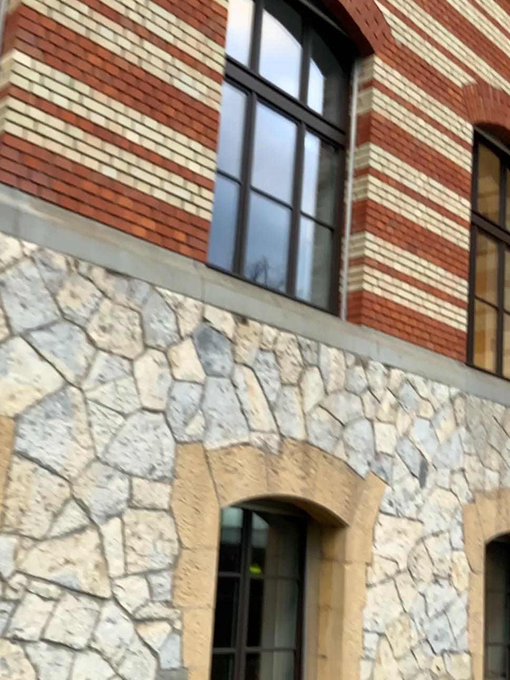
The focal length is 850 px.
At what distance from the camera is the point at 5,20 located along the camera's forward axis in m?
4.84

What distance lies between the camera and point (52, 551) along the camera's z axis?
443 centimetres

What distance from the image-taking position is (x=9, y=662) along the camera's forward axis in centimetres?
416

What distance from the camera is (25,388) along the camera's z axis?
4.45 m

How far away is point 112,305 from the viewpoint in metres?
4.90

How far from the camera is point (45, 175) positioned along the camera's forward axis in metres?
4.81

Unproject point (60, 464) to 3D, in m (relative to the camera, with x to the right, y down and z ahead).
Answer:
(-1.05, 0.67, 4.52)

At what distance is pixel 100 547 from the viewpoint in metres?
4.63

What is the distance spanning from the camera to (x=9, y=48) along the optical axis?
4815 mm

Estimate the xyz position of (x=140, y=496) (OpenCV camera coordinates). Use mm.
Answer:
(-666, 902, 4836)

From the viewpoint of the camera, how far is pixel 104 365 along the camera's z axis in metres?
4.81
